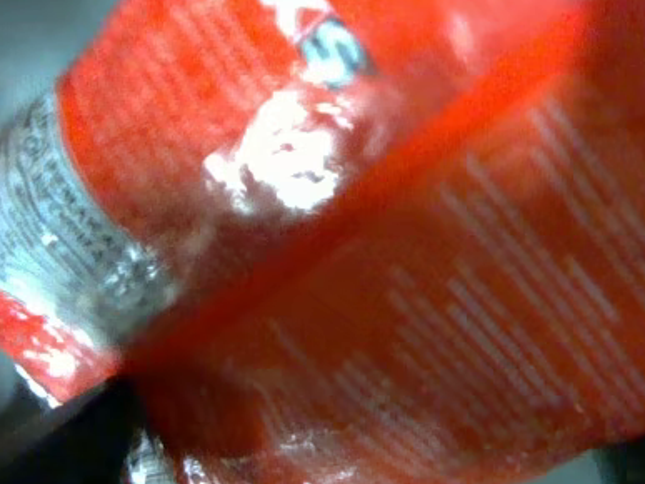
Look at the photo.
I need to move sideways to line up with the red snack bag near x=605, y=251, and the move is 1.2 inches right.
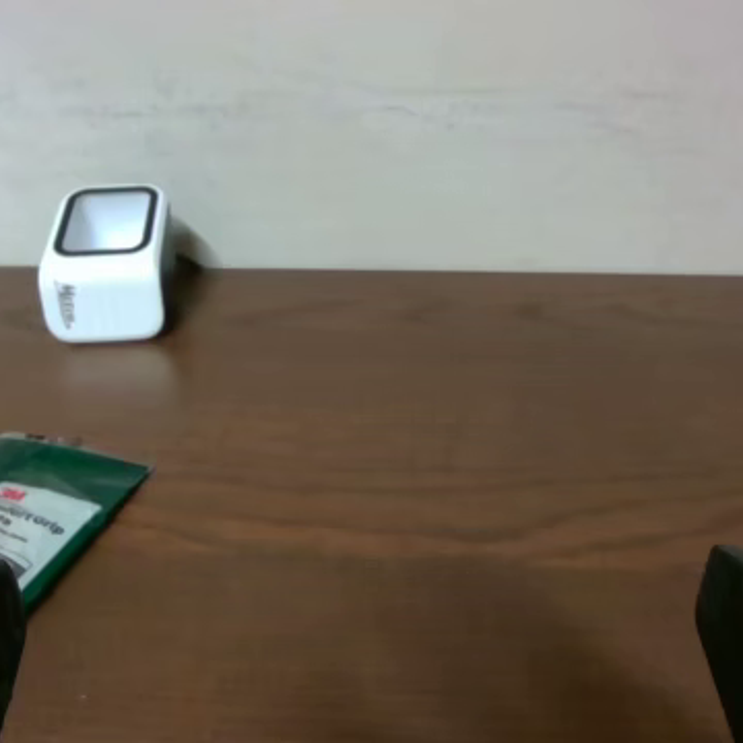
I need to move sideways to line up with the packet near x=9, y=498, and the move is 6.7 inches left.
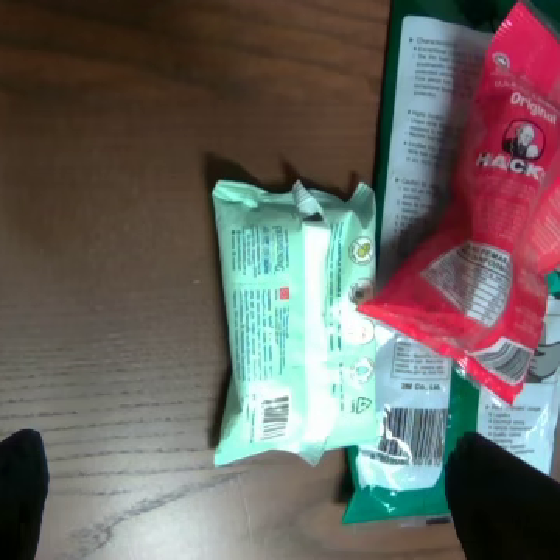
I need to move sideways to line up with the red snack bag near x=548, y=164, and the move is 5.1 inches right.
